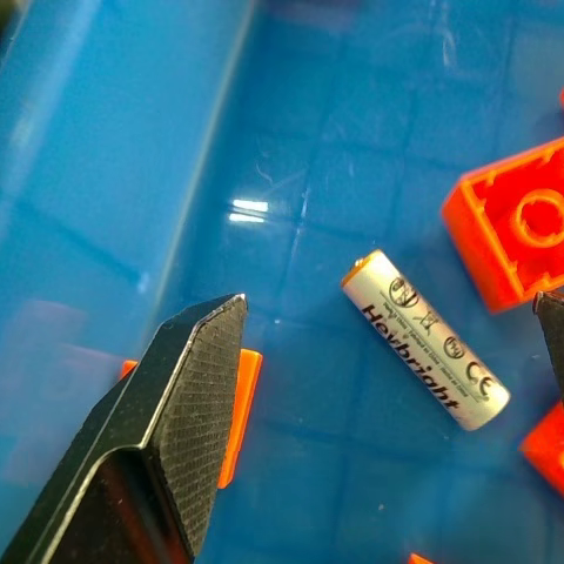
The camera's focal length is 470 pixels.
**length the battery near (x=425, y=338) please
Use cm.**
roughly 5.4 cm

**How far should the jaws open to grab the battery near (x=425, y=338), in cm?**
roughly 1.5 cm

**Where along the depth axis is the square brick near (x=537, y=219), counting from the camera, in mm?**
roughly 128 mm

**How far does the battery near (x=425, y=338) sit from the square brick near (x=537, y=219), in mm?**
roughly 46 mm

